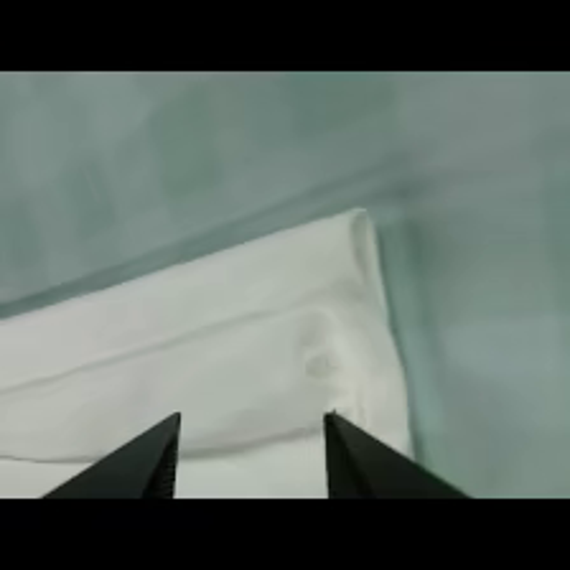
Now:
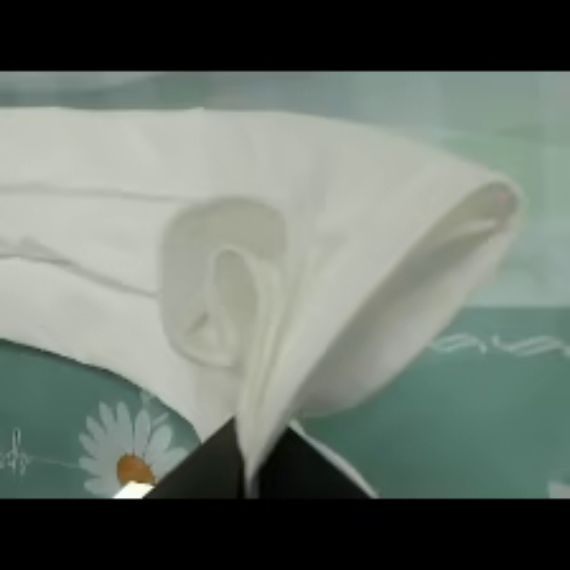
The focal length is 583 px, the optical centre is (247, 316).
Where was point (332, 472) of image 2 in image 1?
on the gripper
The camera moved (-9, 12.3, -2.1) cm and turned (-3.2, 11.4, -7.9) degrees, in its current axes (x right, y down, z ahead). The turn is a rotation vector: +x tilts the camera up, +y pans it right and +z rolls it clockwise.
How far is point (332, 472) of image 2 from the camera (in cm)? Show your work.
Match in image 1: it moves with the camera, so can't triangulate
Depth ≈ 14.7 cm
